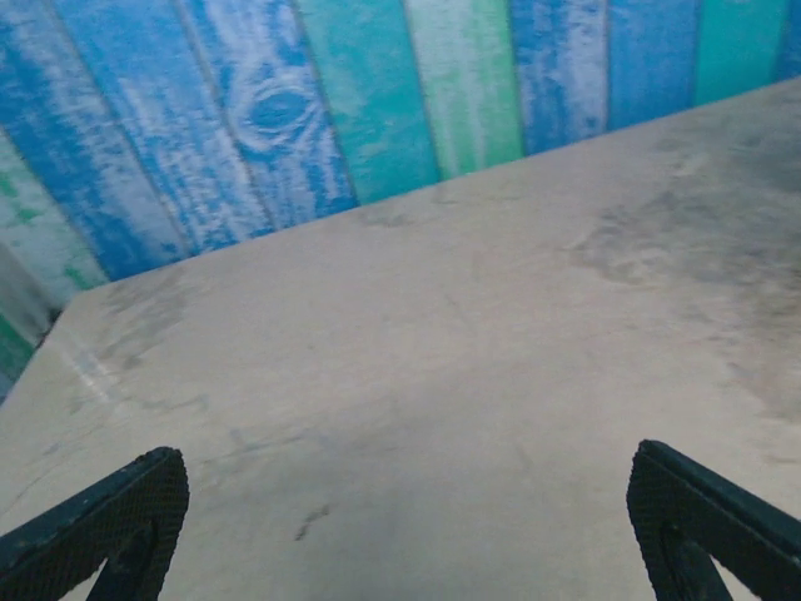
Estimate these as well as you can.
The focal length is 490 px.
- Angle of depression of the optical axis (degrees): 37°
